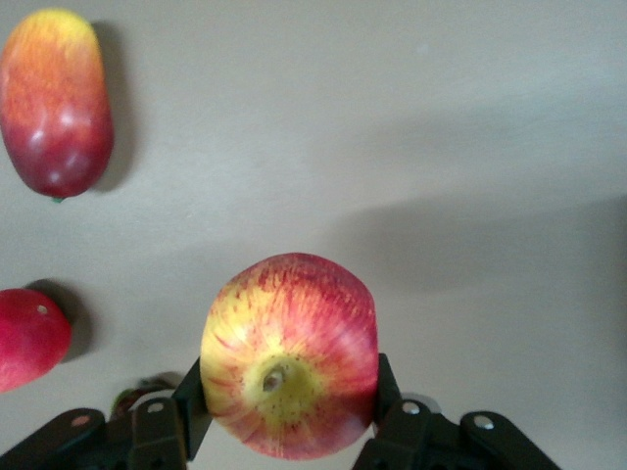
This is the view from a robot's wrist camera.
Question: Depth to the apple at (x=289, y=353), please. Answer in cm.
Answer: 12.1

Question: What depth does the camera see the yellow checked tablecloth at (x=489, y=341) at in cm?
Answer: no yellow checked tablecloth visible

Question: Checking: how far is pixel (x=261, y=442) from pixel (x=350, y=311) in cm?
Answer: 5.4

